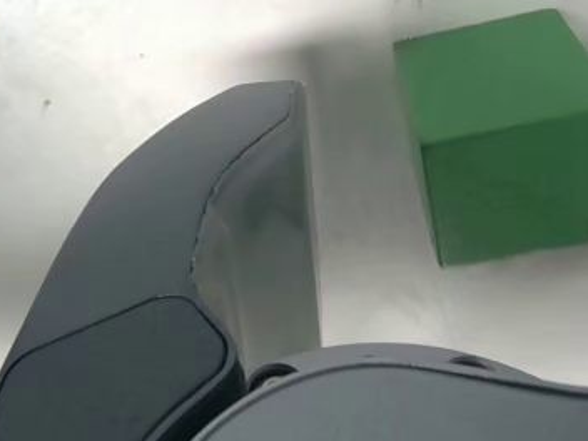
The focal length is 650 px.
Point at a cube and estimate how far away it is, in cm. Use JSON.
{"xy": [511, 106], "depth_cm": 13.0}
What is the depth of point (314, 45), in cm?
15.9
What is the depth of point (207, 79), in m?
0.16
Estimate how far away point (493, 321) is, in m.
0.23
